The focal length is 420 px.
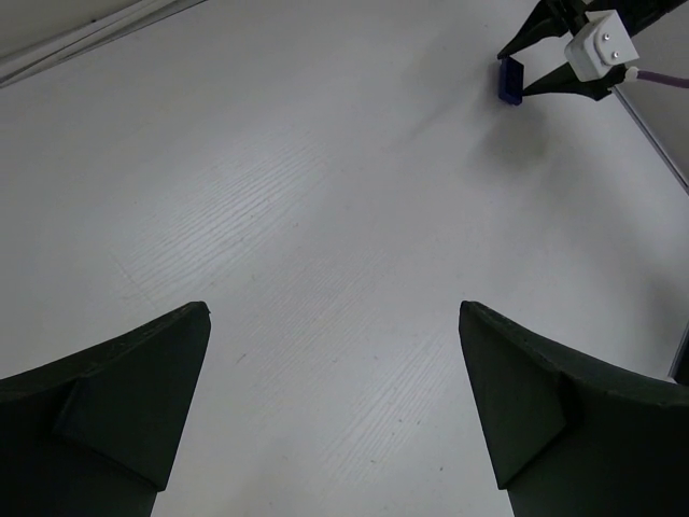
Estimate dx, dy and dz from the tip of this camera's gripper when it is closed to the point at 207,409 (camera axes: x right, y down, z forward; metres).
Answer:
(-0.102, 0.095, 0.172)

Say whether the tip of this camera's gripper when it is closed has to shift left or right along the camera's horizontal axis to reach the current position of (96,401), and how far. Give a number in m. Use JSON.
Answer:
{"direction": "left", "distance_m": 0.045}

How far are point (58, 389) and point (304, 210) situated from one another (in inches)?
12.85

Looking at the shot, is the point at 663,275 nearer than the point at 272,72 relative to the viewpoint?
No

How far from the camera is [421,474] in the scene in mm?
383

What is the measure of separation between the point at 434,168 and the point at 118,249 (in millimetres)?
326

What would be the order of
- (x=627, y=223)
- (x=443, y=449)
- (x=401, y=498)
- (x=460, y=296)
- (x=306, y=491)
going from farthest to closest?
(x=627, y=223)
(x=460, y=296)
(x=443, y=449)
(x=401, y=498)
(x=306, y=491)

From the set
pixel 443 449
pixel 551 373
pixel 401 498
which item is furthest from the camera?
pixel 443 449

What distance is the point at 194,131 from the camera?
367mm

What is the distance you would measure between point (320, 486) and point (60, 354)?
22.0 centimetres

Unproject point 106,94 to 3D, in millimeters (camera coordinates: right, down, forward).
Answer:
(-199, -140, 343)

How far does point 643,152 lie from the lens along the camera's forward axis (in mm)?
667

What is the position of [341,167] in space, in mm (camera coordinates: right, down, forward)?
(-6, -97, 421)

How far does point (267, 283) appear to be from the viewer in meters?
0.363

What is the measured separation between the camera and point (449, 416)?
40.9 cm

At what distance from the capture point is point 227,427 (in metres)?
0.324

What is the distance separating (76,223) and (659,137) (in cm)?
88.2

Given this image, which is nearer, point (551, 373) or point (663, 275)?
point (551, 373)

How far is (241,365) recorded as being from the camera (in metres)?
0.339

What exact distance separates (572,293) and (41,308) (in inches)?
21.47

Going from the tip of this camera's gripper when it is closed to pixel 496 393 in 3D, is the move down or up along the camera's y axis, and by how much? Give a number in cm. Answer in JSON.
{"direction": "down", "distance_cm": 1.9}

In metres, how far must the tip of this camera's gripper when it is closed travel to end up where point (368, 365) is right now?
0.249

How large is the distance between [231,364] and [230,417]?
0.040m

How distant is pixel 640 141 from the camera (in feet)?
2.197

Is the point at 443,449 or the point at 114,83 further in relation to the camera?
the point at 443,449

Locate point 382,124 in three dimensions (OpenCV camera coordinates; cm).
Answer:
(3.8, -15.2, 45.5)

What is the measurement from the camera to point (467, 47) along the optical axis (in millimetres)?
543
